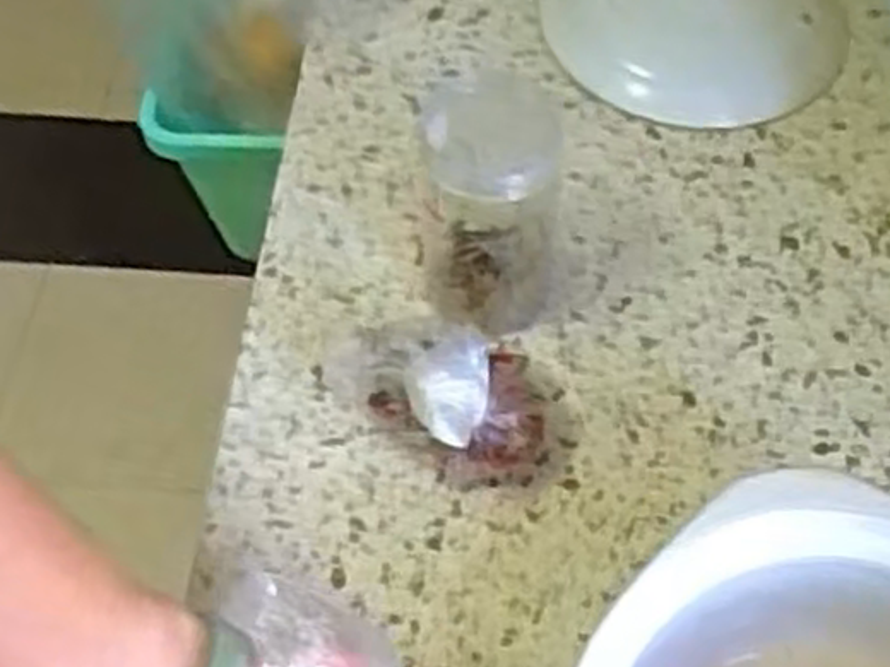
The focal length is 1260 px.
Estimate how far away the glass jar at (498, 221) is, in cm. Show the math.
Edges: (493, 70), (493, 341)
Physical size ≈ 12.8 cm
Apparent size = 341 − 70 = 271 px
Distance from the camera = focal length × physical size ÷ apparent size = 1260 × 12.8 ÷ 271 = 59.5 cm
